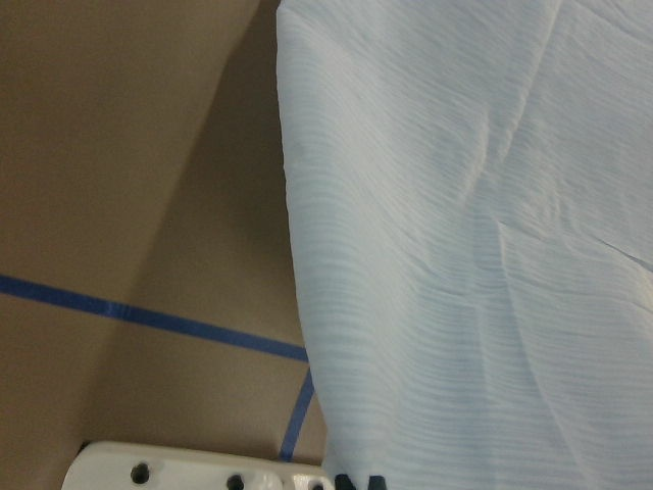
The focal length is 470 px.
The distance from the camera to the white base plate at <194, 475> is 283 millimeters.
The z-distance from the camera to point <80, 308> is 269 millimeters.
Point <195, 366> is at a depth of 294 millimeters.
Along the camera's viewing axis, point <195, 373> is 295 millimeters out.
